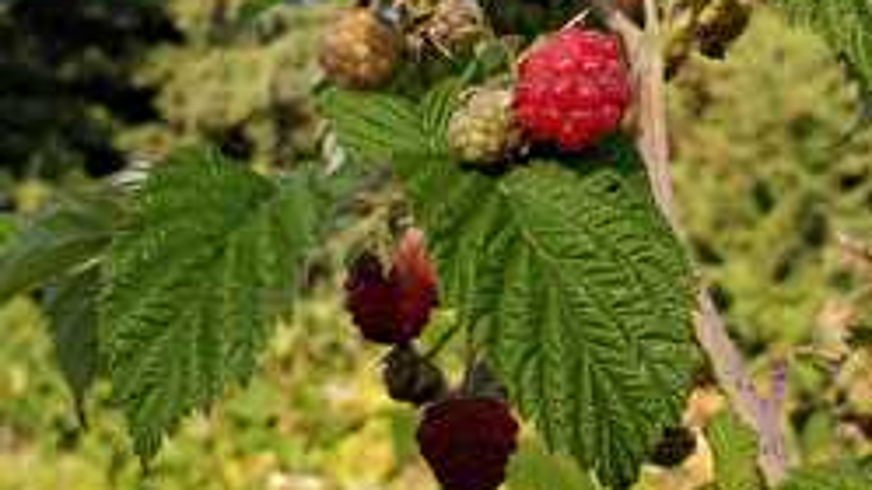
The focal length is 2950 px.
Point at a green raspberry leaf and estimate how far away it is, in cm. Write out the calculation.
Position in the image: (548, 278)
Endpoints: (390, 96), (670, 421)
Apparent size = sqrt((670 - 390)^2 + (421 - 96)^2) = 429 px
Physical size ≈ 5.9 cm
Depth = focal length * physical size / apparent size = 2950 * 5.9 / 429 = 40.6 cm
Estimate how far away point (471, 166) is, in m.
0.420
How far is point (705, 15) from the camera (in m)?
0.450
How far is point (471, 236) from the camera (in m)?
0.408
